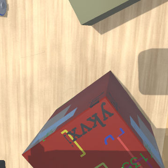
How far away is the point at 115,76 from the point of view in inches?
8.94

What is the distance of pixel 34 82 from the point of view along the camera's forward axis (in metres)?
0.241

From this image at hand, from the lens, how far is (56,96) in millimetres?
241

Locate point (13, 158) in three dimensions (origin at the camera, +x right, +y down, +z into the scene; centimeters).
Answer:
(-7.8, 8.3, 26.6)

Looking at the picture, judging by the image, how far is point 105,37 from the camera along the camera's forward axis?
0.720 ft

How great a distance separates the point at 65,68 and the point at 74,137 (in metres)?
0.098

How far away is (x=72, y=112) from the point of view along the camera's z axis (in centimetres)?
16.8

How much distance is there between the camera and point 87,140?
149 mm

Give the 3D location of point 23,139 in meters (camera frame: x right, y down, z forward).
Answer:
(-0.066, 0.060, 0.259)

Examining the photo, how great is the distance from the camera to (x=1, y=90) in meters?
0.248

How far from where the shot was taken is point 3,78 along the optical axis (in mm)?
245

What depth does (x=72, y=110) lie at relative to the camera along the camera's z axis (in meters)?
0.174

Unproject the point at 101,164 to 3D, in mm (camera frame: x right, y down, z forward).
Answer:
(12, 54, 152)
